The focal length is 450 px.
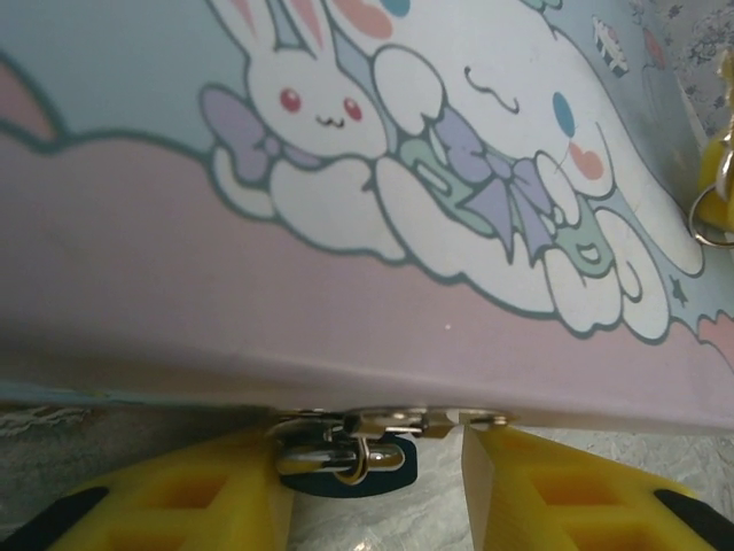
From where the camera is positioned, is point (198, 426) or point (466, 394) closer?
point (466, 394)

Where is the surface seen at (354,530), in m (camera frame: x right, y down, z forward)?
(-0.002, 0.062, 0.109)

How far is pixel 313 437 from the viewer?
0.080m

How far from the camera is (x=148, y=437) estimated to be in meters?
0.089

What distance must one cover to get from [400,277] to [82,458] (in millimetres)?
75

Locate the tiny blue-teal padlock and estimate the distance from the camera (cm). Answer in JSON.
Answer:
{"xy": [344, 473], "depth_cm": 8.1}

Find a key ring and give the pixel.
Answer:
(708, 218)

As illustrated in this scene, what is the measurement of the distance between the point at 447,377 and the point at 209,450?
5.0 centimetres

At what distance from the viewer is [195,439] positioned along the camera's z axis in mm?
94

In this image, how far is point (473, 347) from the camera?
4.9cm

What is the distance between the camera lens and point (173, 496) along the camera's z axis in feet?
0.226

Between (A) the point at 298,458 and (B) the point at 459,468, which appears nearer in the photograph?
(A) the point at 298,458

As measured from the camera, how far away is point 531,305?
5.5 cm

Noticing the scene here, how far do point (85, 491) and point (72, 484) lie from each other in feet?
0.071

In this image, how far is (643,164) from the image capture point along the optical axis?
83 millimetres

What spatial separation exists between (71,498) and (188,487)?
16 millimetres

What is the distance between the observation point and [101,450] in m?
0.084

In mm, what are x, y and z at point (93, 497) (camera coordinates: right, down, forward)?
(-38, 31, 62)

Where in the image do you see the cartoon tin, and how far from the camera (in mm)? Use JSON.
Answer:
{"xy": [344, 286], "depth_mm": 41}

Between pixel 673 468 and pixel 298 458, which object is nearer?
pixel 298 458
